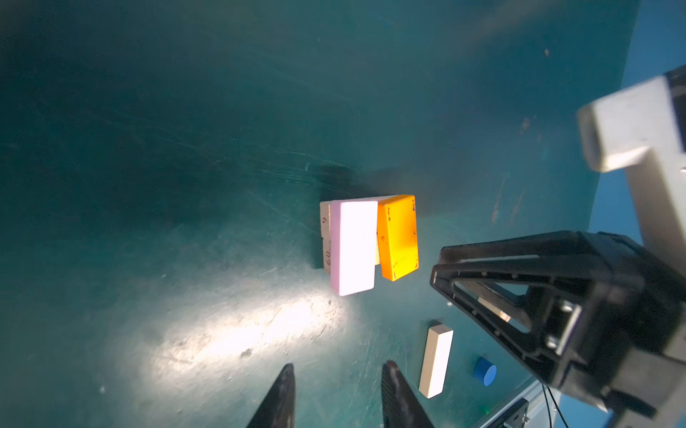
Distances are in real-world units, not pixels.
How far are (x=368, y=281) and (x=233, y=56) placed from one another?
0.506 feet

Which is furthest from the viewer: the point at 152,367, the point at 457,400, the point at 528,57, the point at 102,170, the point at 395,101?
the point at 457,400

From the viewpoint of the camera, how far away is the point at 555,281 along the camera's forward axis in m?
0.12

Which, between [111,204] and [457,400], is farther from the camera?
[457,400]

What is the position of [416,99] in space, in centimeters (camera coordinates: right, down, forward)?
(6.4, -10.3, 20.1)

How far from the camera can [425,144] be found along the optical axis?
216 millimetres

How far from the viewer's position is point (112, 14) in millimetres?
108

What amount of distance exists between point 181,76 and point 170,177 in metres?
0.05

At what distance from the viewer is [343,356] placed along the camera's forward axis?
21.4cm

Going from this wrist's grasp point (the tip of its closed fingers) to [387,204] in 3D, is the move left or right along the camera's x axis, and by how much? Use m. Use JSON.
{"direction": "right", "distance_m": 0.035}

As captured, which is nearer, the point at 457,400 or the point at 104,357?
the point at 104,357

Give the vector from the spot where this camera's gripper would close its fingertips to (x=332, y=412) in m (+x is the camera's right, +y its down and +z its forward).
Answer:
(-0.006, 0.106, 0.127)

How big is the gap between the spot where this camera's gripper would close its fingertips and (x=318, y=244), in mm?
97

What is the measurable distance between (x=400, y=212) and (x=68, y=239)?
18.5 cm

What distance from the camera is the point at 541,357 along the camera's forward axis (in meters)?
0.12

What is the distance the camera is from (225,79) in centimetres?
13.3

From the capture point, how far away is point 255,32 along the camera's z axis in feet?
0.45

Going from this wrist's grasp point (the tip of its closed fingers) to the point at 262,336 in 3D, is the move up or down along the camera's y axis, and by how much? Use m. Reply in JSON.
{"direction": "down", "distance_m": 0.020}

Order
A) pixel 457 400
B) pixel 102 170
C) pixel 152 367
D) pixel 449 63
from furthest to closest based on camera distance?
1. pixel 457 400
2. pixel 449 63
3. pixel 152 367
4. pixel 102 170

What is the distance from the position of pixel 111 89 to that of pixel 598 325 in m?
0.24

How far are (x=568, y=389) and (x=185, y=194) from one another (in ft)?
0.70

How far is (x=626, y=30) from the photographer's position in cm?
37.4

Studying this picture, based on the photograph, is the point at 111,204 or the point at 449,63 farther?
the point at 449,63

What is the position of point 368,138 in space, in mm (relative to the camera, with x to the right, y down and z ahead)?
(22, -67, 185)

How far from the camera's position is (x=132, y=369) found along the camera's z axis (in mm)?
136

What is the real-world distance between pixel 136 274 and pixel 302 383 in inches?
5.57

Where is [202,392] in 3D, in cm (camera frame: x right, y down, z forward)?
(-9.1, 10.0, 15.8)
